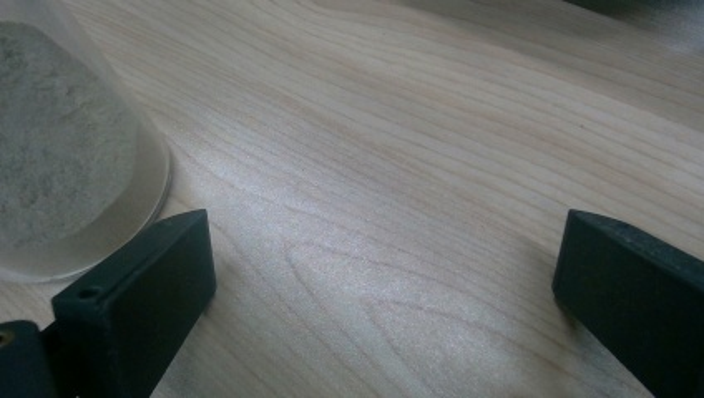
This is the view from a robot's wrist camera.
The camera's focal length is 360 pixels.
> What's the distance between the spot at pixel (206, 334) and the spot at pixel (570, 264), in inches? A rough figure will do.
3 inches
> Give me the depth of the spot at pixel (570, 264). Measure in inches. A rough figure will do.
3 inches
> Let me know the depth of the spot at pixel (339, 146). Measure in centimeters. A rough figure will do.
11 centimeters
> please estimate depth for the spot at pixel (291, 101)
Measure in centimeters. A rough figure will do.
11 centimeters
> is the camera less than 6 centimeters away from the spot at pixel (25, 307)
no
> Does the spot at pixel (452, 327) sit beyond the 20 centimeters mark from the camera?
no
